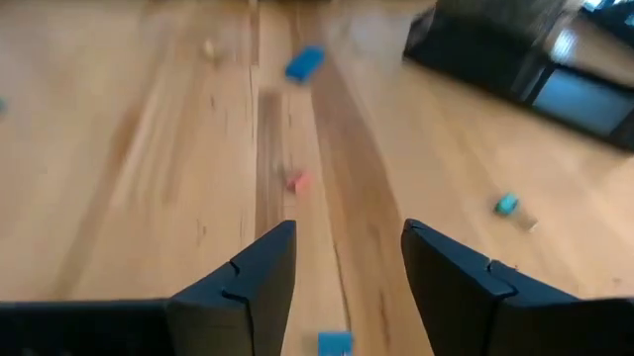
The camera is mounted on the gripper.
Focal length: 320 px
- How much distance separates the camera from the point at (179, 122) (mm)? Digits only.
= 243
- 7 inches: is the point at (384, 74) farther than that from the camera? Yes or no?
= yes
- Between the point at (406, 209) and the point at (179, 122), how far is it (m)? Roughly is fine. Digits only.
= 0.18
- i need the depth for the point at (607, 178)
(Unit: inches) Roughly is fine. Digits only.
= 9
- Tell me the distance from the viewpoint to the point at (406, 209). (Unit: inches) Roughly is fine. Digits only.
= 8
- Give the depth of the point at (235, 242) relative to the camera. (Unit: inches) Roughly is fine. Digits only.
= 7
